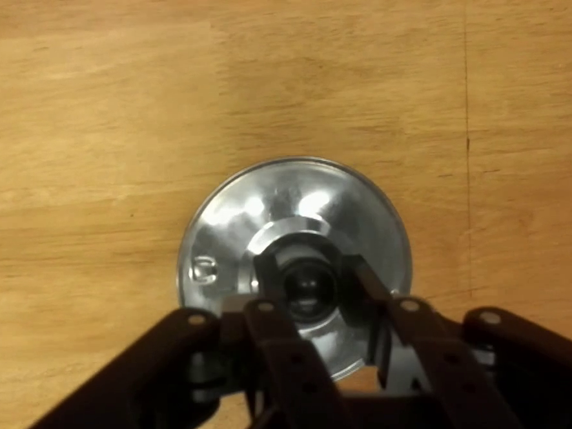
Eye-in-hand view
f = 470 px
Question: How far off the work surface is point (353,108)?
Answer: About 0.0 centimeters.

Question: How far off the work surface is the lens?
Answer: About 23.3 centimeters.

